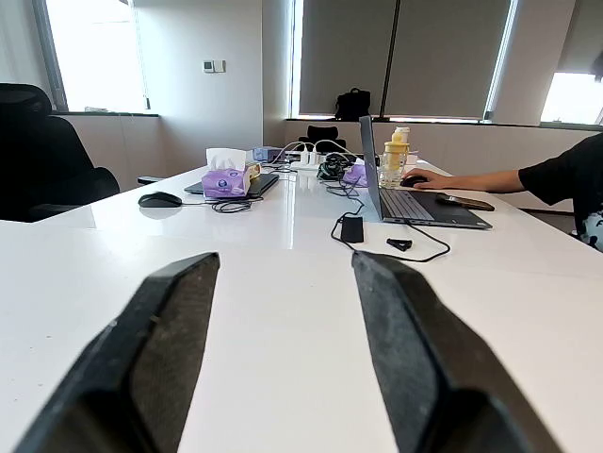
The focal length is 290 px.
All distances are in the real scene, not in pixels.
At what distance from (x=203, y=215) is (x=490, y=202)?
2.624 feet

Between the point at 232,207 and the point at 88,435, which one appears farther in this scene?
the point at 232,207

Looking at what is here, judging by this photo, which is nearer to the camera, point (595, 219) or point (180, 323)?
point (180, 323)

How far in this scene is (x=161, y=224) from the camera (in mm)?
625

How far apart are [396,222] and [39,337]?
600 mm

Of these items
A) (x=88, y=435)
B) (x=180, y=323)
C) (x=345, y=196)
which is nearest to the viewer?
(x=88, y=435)

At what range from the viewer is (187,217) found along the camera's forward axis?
66.7 centimetres

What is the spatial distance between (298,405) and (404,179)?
85.8cm

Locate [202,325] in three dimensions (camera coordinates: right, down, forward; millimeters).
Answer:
(-28, 24, 85)

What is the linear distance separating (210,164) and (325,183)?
41.5 cm

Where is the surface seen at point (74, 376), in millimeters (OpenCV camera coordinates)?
(-41, 25, 53)

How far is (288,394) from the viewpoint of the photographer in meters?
0.246

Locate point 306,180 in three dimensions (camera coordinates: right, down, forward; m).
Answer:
(0.040, -0.227, 1.042)

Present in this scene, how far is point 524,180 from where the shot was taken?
842 mm

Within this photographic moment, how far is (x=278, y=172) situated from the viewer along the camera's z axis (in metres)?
1.161

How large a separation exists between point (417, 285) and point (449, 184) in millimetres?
980

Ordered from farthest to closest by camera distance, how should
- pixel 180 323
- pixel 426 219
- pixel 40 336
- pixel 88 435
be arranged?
pixel 426 219 > pixel 40 336 > pixel 180 323 > pixel 88 435

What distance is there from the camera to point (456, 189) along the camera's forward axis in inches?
35.84

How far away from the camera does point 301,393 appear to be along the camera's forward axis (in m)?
0.248

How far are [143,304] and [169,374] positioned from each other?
0.017 meters

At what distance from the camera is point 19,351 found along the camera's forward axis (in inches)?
11.04

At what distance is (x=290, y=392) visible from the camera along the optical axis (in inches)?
9.80
